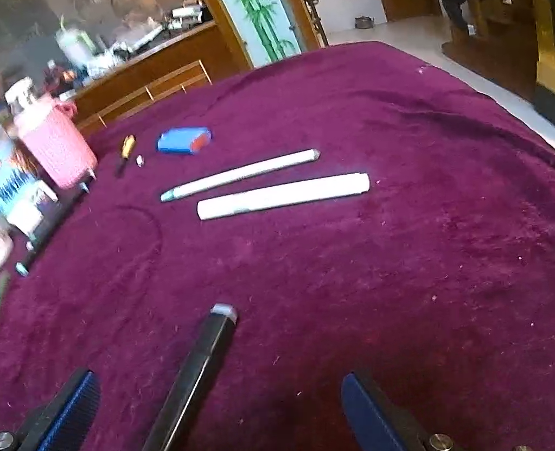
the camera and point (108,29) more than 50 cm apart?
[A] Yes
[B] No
A
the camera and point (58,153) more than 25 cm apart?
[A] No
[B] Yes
B
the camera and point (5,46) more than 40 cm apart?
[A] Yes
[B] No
A
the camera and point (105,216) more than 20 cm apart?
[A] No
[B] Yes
B
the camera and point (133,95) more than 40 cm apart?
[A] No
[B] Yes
B
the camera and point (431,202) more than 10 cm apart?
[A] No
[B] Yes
B
